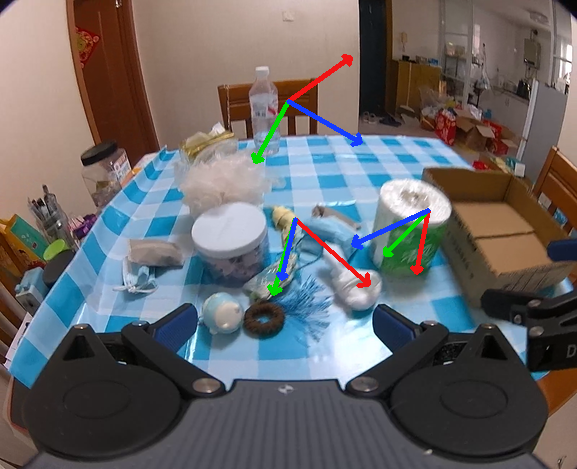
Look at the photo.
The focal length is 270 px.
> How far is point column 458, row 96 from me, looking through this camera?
2.942 m
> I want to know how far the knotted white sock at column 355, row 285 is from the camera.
0.305 m
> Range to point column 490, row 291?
0.124 m
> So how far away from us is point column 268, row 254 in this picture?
0.370 m
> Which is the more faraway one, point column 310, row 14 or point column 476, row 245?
point column 310, row 14
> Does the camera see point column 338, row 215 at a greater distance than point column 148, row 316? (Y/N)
Y
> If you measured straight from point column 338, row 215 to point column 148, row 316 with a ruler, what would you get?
0.313 m
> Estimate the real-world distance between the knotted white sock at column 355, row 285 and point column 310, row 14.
2.114 m
